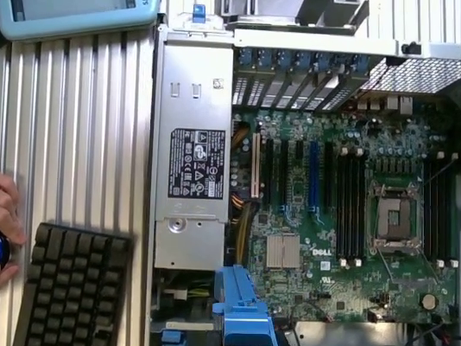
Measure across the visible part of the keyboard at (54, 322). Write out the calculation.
Real span ≈ 12.0 cm
Edges: (19, 316), (112, 334)
Span in the image = sqrt((112 - 19)^2 + (334 - 316)^2) = 95 px
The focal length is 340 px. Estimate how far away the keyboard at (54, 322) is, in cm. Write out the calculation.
Distance from the camera = focal length * real span / span in the image = 340 * 12.0 / 95 = 42.9 cm
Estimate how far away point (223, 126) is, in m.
0.318
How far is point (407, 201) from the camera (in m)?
0.471
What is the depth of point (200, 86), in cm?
31.8
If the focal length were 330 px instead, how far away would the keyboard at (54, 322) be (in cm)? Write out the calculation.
Distance from the camera = focal length * real span / span in the image = 330 * 12.0 / 95 = 41.7 cm
